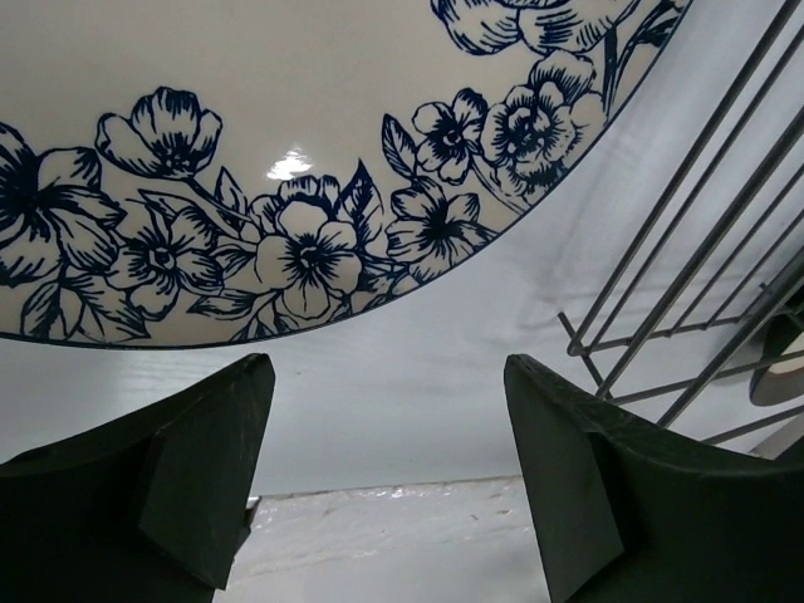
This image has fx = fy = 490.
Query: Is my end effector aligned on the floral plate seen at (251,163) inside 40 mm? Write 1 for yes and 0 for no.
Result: 0
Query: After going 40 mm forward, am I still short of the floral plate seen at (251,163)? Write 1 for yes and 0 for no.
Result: 0
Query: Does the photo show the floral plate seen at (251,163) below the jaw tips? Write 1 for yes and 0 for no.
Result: 0
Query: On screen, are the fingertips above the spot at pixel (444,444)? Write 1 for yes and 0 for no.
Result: 1
